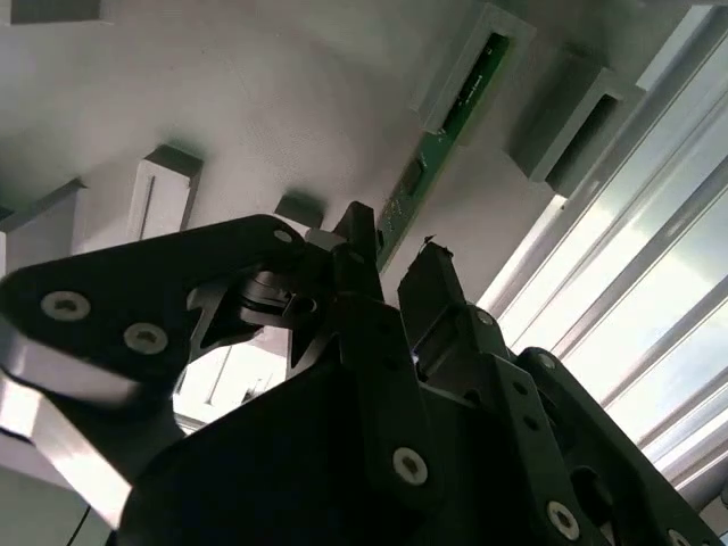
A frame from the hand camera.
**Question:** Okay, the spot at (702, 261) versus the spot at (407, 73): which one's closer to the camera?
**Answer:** spot at (407, 73)

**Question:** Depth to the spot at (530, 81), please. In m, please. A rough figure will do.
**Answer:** 0.14

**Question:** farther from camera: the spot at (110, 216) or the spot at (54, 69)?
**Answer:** spot at (110, 216)

